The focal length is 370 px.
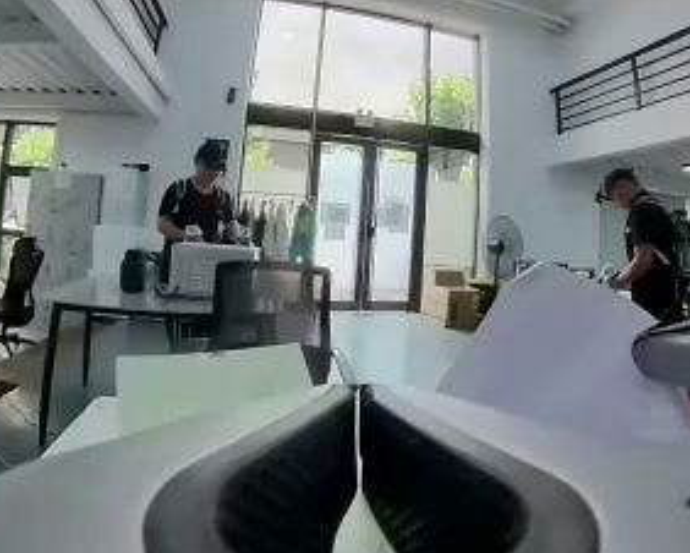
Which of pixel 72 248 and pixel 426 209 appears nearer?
pixel 72 248

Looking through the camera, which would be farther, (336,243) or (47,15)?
(336,243)

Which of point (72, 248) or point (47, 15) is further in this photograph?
point (72, 248)

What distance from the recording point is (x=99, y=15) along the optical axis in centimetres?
243.9

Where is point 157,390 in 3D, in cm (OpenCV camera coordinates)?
(-32.9, 21.0, 62.8)

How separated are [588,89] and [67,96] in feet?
27.84

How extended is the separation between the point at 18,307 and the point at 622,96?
28.656 ft

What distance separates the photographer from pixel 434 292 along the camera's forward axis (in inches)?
232.68

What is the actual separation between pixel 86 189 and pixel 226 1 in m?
3.61

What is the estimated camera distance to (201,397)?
0.66 m

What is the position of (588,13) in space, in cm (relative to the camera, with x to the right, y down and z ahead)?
(436.7, -450.0, 476.6)

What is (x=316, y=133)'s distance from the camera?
5587 millimetres

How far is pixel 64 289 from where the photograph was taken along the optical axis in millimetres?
1978

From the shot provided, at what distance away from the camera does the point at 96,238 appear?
4.57 meters

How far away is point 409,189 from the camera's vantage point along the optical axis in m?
6.13

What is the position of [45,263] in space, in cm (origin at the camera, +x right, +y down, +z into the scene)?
(-417.3, -3.2, 444.6)

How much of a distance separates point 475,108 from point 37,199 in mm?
7279

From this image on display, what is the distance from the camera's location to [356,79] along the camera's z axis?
220.17 inches

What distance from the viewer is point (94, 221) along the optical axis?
4566 mm

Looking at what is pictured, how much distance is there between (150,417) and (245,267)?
1204 millimetres

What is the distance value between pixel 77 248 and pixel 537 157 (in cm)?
758.1
